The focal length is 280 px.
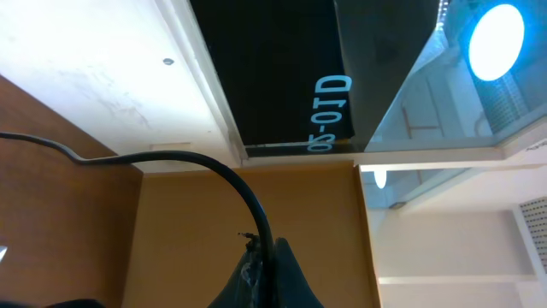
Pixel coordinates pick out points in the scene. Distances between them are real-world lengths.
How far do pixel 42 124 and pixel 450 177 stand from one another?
1.573 meters

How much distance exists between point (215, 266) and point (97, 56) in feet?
2.216

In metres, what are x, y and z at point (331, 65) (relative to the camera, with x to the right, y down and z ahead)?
(0.122, -0.191, 0.594)

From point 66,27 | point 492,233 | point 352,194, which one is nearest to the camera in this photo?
point 66,27

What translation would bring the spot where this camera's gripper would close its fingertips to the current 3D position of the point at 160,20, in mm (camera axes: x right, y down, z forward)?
(-174, -238, 327)

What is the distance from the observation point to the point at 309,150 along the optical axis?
3.232ft

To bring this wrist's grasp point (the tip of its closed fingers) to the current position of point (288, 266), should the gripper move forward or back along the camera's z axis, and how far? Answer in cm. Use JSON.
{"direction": "back", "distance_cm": 2.3}

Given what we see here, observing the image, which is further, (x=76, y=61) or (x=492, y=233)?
(x=492, y=233)

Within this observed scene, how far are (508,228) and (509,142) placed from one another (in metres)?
1.261

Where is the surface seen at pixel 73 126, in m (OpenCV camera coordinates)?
(-0.509, -0.071, 0.696)

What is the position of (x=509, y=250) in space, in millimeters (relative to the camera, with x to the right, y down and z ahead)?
(1512, 614, 1761)

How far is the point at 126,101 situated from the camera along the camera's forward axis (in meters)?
0.614

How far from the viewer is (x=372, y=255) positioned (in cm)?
81.3

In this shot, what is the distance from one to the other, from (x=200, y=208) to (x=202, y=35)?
622mm

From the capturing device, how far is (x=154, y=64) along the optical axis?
508 millimetres

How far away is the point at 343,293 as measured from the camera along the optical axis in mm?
817

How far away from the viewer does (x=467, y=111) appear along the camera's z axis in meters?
0.904

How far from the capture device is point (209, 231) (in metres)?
0.929

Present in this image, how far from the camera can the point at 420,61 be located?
588 millimetres

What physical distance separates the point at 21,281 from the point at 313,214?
2.416 feet

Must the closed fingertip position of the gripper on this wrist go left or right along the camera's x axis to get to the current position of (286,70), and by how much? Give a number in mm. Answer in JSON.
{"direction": "right", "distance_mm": 28}

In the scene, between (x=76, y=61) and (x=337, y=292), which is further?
(x=337, y=292)

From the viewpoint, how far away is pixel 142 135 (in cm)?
76.0

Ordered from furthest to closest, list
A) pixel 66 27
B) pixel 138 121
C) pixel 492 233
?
pixel 492 233
pixel 138 121
pixel 66 27

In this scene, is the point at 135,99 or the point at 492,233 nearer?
the point at 135,99

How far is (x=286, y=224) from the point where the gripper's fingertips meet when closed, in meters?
0.846

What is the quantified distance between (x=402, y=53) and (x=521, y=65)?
1.382 feet
